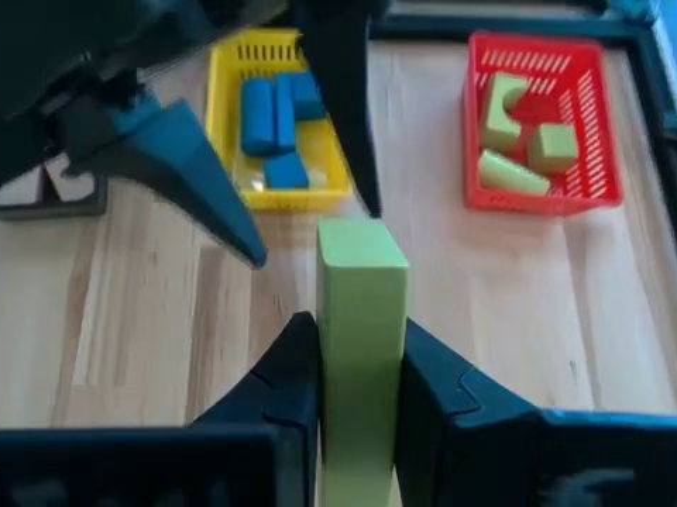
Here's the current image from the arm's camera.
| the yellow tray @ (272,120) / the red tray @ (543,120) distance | 258 mm |
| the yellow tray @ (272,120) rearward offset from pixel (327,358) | 310 mm |
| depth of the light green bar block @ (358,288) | 78 mm |
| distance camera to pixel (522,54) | 417 mm |
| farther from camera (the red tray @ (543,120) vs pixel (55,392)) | the red tray @ (543,120) |
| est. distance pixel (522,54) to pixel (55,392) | 479 mm |
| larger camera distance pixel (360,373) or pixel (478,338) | pixel (478,338) |
